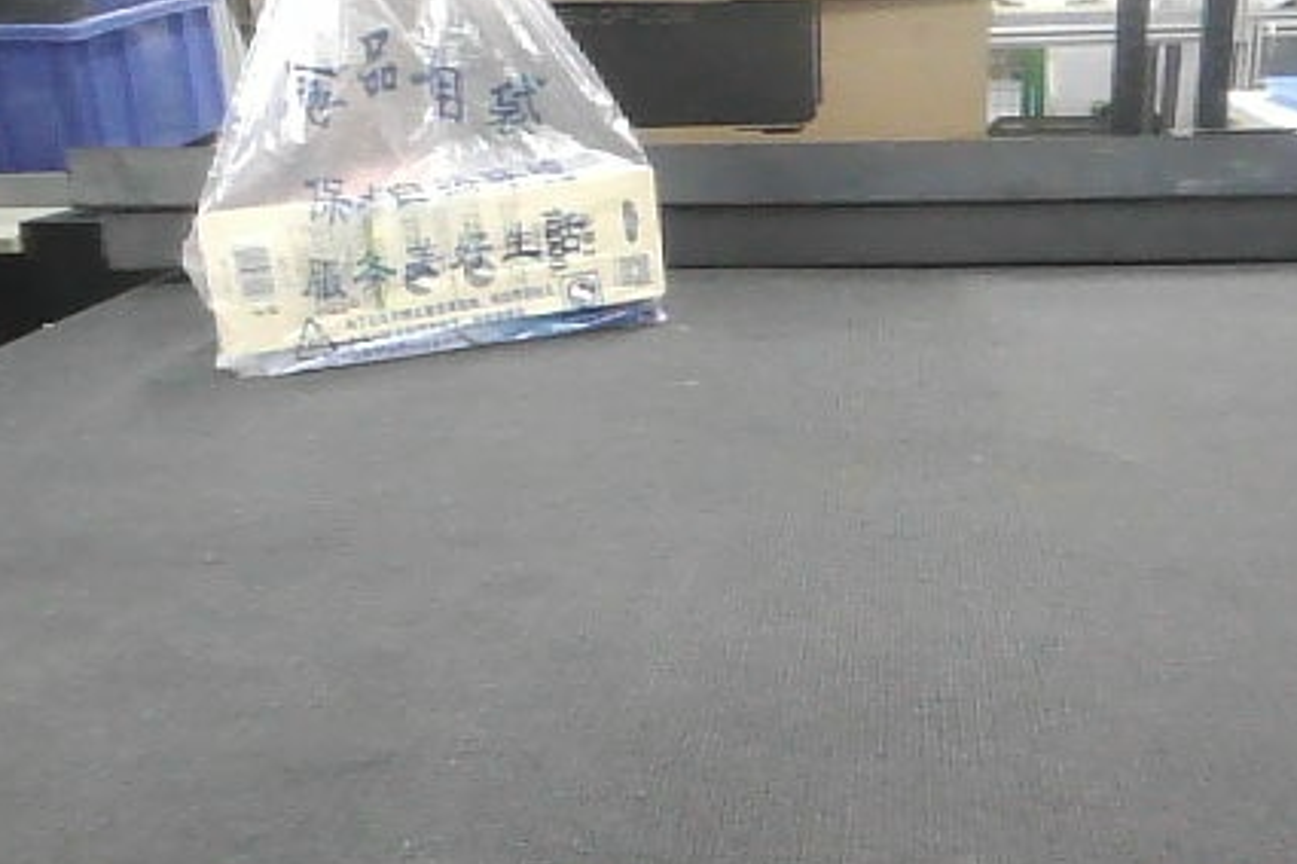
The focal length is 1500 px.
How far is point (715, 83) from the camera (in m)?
0.99
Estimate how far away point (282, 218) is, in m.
0.75
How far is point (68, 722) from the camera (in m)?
0.42
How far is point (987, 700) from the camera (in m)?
0.42
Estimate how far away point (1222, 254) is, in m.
0.98
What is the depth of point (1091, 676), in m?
0.43
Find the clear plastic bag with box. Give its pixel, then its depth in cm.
(376, 187), 76.7 cm
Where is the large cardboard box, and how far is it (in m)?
(901, 13), 0.977 m
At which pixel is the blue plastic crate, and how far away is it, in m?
(132, 68), 1.779 m
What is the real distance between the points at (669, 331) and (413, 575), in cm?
36.3
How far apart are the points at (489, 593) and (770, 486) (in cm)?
14.3
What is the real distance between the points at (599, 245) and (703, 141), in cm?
20.6
